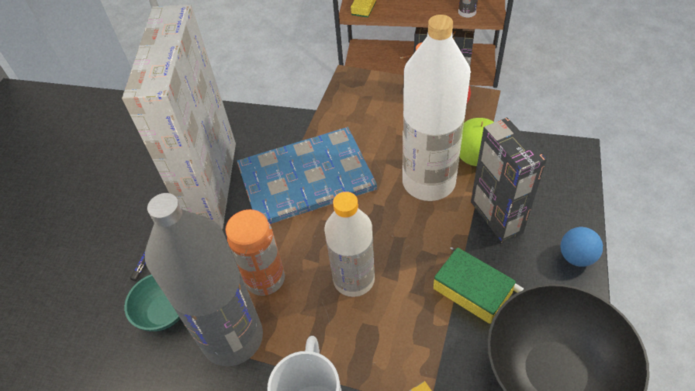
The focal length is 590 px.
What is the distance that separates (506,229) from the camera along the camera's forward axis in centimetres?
86.3

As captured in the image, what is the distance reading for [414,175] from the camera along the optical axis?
0.913 m

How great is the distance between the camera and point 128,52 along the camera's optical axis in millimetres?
2353

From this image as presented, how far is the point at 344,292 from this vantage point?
2.781ft

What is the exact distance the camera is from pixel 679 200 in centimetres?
175.5

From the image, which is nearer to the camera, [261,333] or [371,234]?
[371,234]

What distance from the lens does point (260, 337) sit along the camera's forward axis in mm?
812

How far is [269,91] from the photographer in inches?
85.01

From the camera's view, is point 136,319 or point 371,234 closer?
point 371,234

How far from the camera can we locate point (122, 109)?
1126mm

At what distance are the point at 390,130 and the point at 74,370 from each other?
62.4 centimetres

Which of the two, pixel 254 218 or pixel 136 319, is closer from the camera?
pixel 254 218

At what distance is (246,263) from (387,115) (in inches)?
16.74

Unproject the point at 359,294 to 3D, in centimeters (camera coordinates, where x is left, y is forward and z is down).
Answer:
(-1.7, 85.0, 14.3)

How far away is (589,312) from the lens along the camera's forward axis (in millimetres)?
776

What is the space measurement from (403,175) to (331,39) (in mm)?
1499

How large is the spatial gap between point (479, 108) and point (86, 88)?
2.518 feet

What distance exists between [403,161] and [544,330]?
32.3 cm

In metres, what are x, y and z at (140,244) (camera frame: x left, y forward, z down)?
(0.328, 0.933, 0.078)

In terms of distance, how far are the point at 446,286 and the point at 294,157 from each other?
351mm

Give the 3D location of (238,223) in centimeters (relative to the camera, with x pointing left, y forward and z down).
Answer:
(14.3, 77.1, 3.6)
